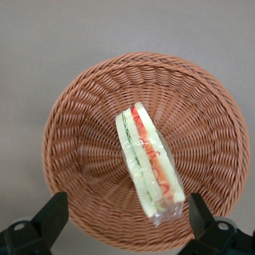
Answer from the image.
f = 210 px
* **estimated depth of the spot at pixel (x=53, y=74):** 34 cm
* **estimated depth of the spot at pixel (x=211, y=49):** 31 cm
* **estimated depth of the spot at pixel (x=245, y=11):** 30 cm
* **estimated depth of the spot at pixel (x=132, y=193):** 34 cm
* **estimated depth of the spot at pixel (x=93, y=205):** 34 cm
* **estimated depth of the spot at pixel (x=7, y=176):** 37 cm
